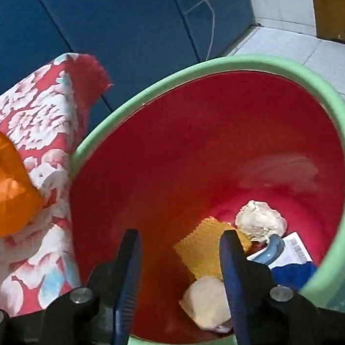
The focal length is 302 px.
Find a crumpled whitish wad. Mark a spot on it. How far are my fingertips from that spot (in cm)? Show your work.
Where the fingertips would meet: pixel (184, 244), depth ≈ 12.9 cm
Crumpled whitish wad: pixel (259, 219), depth ≈ 38.0 cm
Ahead = object depth − fingertip depth = 38.0 − 12.9 = 25.1 cm
Right of the fingertips ≈ 10.0 cm
Down from the fingertips ≈ 4.0 cm
Distance = √(ahead² + right² + down²) = √(25.1² + 10.0² + 4.0²) = 27.3 cm
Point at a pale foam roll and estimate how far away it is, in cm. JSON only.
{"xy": [209, 302], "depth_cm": 31.3}
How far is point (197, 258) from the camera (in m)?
0.378
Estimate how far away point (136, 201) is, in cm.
34.0
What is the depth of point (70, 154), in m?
0.259
